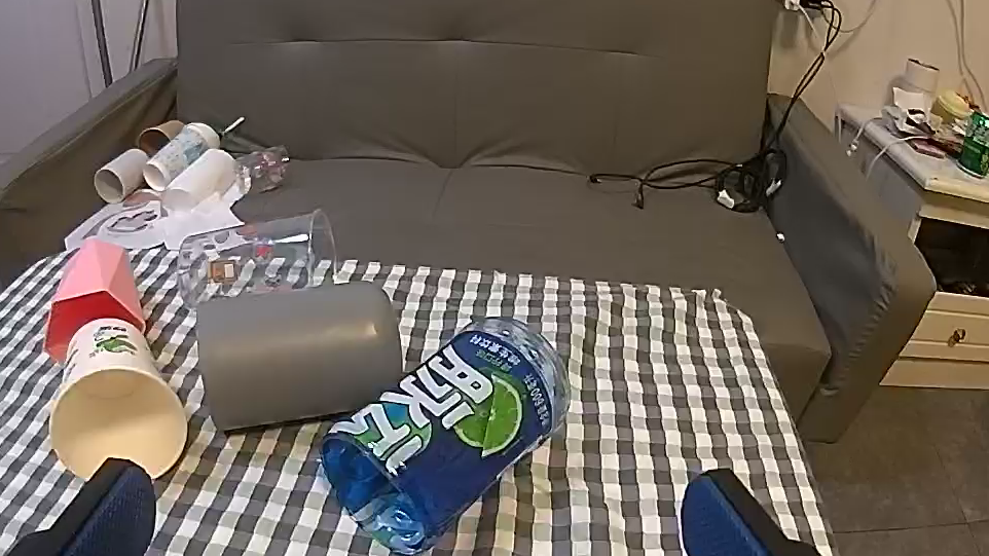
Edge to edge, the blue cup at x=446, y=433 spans 0.064 metres.
